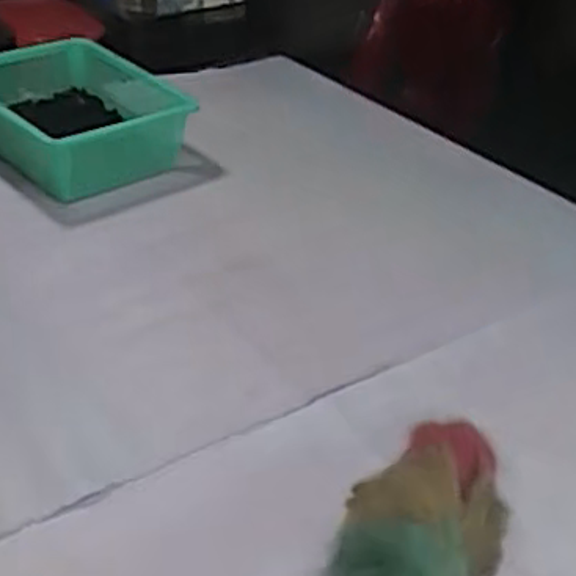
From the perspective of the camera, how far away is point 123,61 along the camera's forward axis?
4.049 feet

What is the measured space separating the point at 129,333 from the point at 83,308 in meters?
0.06

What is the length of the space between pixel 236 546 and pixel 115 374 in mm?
283

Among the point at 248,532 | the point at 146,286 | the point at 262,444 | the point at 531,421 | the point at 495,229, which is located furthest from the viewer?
the point at 495,229

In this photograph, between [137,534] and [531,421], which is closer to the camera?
[137,534]

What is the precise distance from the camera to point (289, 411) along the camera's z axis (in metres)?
0.86

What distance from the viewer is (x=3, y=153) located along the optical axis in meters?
1.21

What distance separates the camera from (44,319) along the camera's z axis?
1.01 meters

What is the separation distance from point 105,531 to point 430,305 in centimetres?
45.9

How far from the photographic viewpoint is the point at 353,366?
0.94 m

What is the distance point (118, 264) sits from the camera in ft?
3.45

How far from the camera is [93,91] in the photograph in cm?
132.7

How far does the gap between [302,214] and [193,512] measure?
1.846ft

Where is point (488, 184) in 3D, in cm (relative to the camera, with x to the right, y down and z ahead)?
(27.2, -13.9, 125.7)

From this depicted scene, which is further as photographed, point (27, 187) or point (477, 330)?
point (27, 187)

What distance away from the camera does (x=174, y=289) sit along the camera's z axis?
100.8 centimetres

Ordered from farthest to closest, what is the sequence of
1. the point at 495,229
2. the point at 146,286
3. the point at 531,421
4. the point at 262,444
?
the point at 495,229 > the point at 146,286 > the point at 531,421 > the point at 262,444

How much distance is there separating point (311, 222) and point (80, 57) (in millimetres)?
399

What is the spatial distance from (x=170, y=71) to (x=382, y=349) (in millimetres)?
712

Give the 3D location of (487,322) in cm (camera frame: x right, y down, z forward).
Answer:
(21.9, 3.8, 101.2)

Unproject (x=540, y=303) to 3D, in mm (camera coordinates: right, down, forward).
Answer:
(281, 18, 1029)

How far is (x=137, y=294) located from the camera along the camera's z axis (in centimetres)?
100.2

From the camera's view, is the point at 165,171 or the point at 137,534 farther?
the point at 165,171
